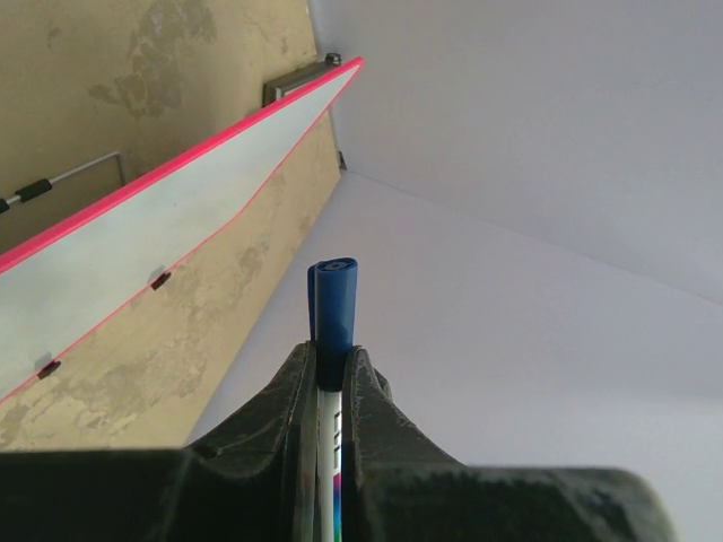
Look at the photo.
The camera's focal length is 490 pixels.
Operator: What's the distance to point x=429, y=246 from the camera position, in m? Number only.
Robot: 0.983
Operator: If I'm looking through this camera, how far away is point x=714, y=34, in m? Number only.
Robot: 0.506
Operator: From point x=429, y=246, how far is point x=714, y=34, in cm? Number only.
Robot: 56.7
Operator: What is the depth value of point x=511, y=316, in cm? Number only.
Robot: 90.6
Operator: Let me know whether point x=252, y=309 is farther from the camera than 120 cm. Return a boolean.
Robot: False
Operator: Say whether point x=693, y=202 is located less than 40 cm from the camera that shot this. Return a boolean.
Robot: False
